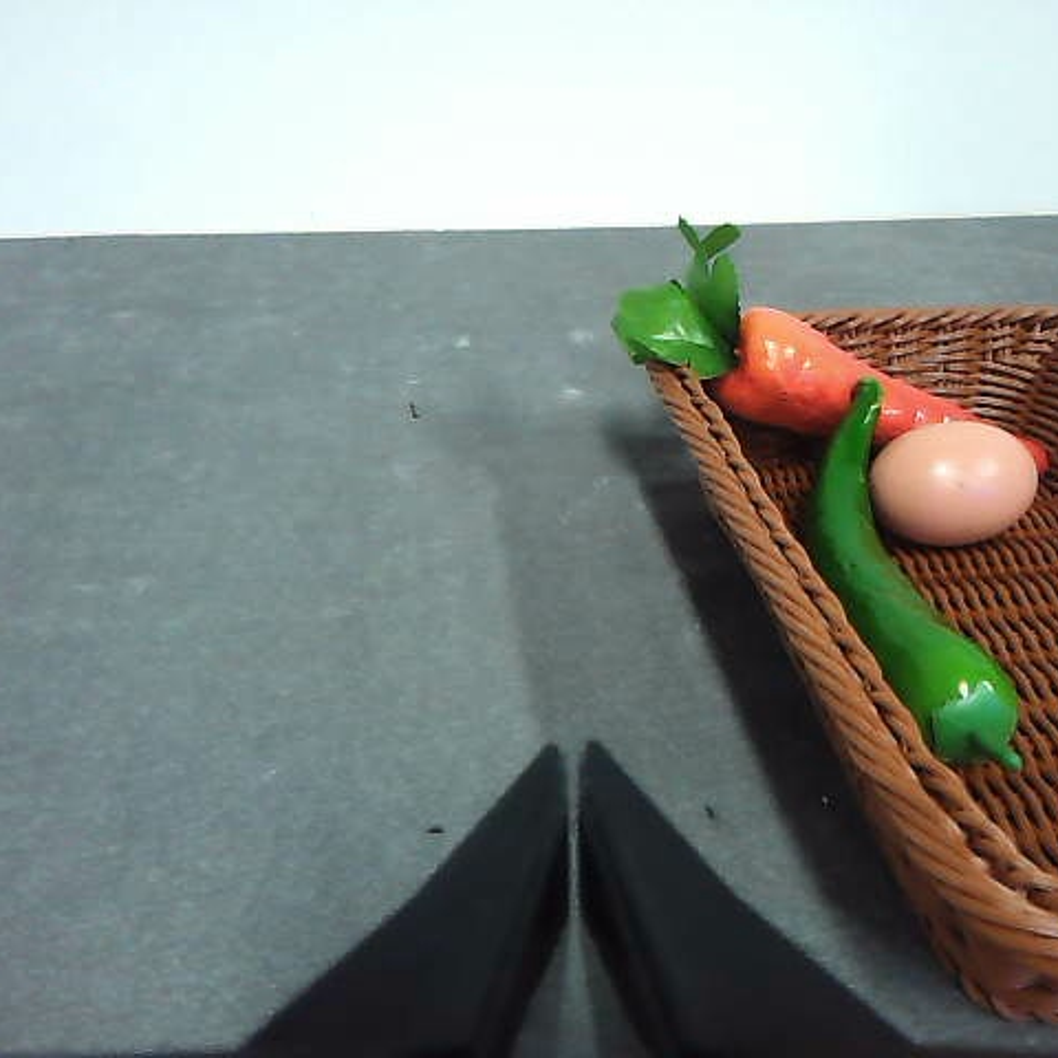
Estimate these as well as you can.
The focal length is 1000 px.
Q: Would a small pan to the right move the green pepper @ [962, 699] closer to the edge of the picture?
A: No
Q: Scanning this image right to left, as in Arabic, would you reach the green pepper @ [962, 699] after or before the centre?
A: Before
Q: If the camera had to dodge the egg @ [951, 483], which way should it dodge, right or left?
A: Left
